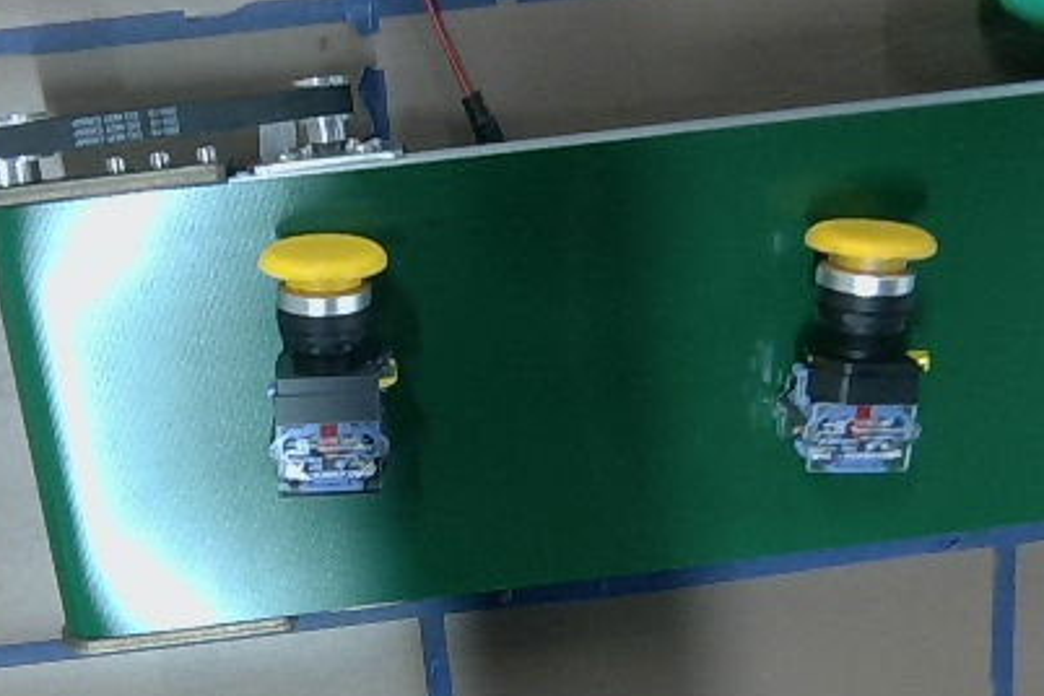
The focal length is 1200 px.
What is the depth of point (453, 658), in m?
0.498
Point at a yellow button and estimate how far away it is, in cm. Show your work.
Pixel: (328, 263)
Opposite edges: (258, 264), (385, 264)
Size in pixels = 385 - 258 = 127 px
Physical size: about 3.9 cm
Depth = focal length * physical size / size in pixels = 1200 * 3.9 / 127 = 36.9 cm
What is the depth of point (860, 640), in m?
0.505
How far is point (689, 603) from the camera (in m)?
0.497
